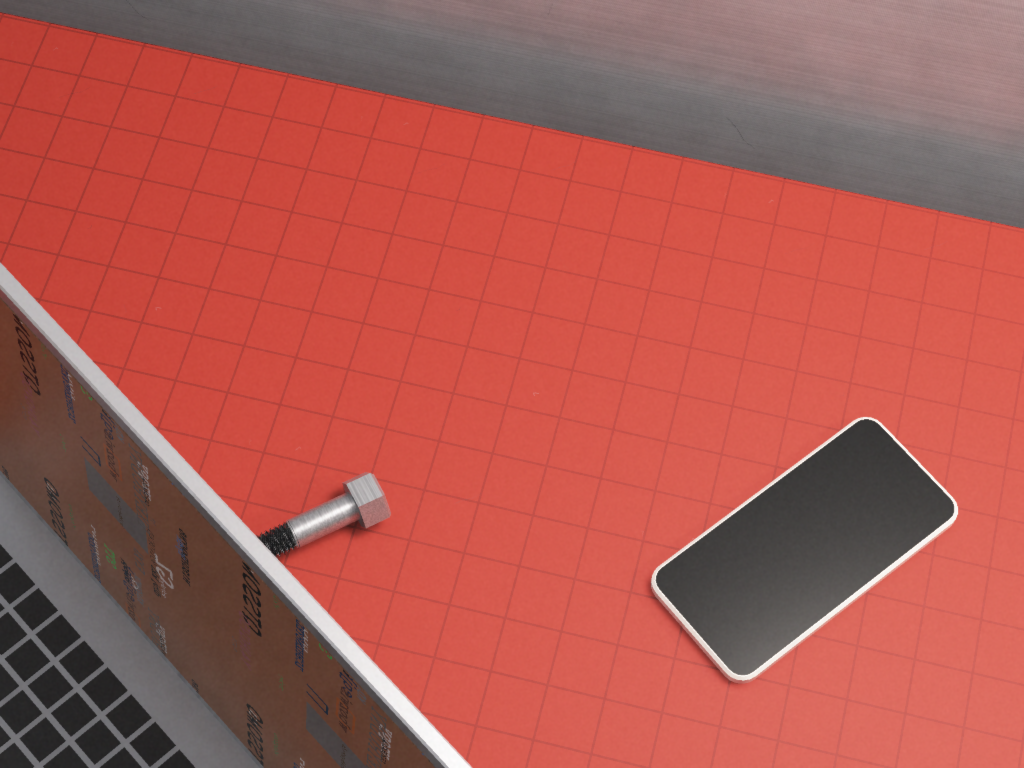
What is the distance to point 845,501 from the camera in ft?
3.566

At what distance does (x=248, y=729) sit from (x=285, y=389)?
209mm

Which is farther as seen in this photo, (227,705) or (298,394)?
(298,394)

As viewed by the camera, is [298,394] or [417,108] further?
[417,108]

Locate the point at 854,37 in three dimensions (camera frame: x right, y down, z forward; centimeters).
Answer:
(18.5, -18.7, 113.6)

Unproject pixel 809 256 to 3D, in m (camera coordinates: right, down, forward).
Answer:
(0.165, -0.071, 1.164)

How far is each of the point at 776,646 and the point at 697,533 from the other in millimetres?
75

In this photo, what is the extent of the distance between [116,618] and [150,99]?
32.3 cm

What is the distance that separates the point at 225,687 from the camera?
0.980 metres

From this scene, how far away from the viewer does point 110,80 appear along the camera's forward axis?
121.8 cm

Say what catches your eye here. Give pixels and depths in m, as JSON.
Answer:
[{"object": "bolt", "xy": [331, 515], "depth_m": 1.071}]

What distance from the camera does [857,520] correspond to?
1082 mm

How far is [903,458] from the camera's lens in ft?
3.603

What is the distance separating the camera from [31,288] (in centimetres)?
115.4

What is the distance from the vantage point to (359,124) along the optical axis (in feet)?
3.949

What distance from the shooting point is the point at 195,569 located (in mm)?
906

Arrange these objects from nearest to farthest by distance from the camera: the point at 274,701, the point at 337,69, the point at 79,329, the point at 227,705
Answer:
the point at 274,701, the point at 227,705, the point at 79,329, the point at 337,69

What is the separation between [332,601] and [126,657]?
0.349ft
